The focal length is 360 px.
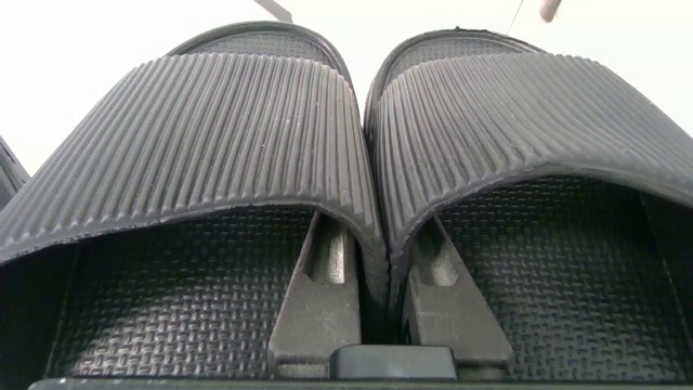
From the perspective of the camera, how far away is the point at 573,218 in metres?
0.102

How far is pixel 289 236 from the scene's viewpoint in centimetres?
9.8

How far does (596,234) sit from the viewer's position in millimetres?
100

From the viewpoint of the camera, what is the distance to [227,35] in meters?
0.154

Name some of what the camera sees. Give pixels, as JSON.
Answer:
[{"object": "black slippers", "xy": [249, 141]}]
